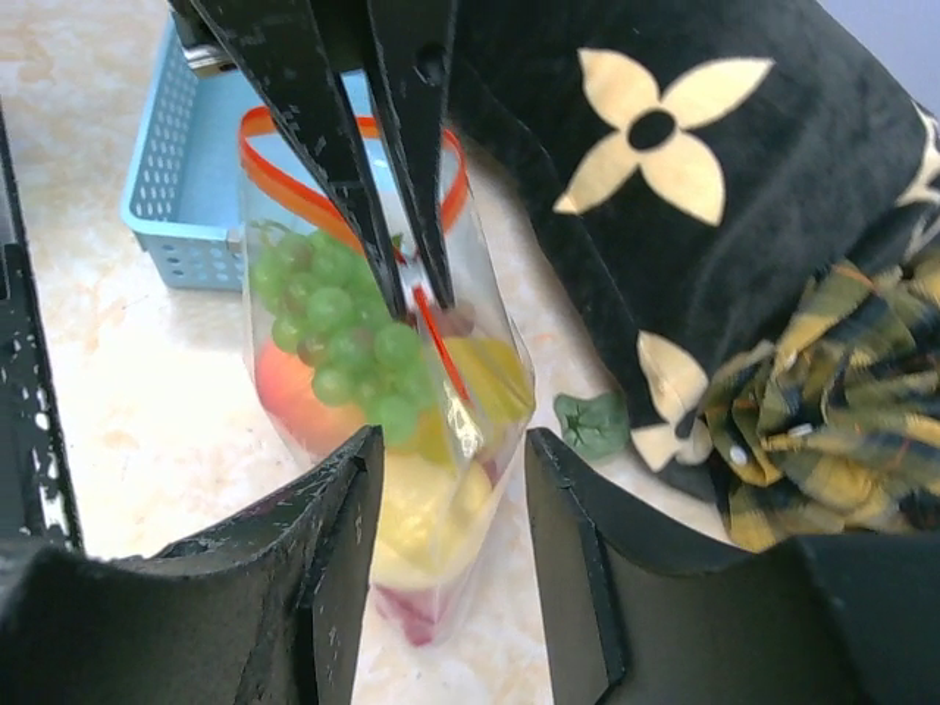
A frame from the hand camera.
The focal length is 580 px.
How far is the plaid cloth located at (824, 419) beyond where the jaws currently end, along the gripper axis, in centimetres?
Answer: About 9 centimetres.
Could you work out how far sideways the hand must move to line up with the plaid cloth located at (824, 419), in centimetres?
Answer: That's 20 centimetres to the right.
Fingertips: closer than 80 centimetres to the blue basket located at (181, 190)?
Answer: Yes.
